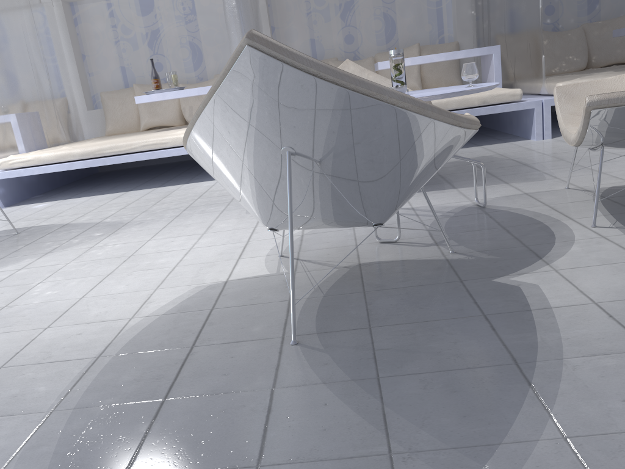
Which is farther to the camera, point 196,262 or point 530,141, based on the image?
point 530,141

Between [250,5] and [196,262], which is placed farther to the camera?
[250,5]

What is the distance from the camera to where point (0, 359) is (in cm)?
152

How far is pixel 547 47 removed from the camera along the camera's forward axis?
565cm

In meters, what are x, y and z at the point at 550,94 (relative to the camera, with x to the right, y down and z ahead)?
(1.92, -1.13, 4.37)

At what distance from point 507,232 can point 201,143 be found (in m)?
1.18

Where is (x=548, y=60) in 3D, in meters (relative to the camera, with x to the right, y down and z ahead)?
(2.46, -1.81, 5.64)

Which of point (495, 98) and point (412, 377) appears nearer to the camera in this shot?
point (412, 377)

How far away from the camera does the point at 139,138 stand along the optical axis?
4.52 m

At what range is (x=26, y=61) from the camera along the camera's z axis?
17.1ft

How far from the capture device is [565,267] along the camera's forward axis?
1616 mm

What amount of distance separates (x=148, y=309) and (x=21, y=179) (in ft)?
12.2

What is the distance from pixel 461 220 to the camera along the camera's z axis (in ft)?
7.42

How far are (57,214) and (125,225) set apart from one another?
0.99m

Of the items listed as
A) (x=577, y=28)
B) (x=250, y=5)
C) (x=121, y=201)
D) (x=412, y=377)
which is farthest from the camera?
(x=577, y=28)

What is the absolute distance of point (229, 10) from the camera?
4028 mm

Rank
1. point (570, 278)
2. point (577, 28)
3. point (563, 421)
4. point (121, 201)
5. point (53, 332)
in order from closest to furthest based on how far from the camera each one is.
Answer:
point (563, 421)
point (570, 278)
point (53, 332)
point (121, 201)
point (577, 28)

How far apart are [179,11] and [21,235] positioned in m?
3.75

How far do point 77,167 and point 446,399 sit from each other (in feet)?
13.0

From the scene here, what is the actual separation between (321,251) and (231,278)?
0.38m

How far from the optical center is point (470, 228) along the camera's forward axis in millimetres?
2140

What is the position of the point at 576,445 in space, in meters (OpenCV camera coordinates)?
(0.43, 0.34, 0.88)

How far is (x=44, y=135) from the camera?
5368 millimetres
